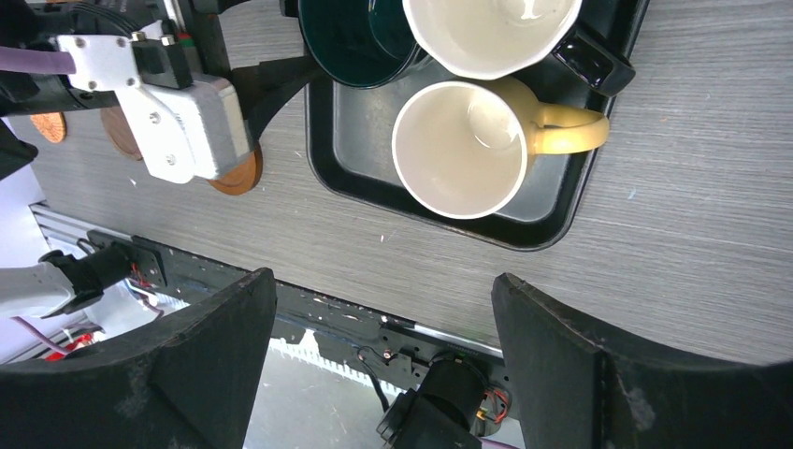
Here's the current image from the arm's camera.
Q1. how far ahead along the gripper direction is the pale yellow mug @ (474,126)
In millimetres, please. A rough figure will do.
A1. 178 mm

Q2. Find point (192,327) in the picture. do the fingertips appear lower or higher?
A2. higher

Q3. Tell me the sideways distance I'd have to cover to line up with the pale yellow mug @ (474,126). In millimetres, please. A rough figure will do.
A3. right by 67 mm

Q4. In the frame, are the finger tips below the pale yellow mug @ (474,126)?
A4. yes

